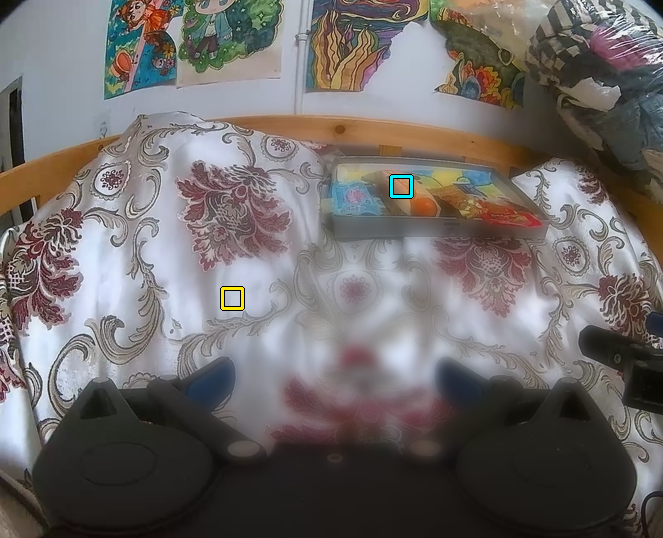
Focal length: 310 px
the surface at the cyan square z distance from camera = 422 mm
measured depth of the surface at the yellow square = 303 mm
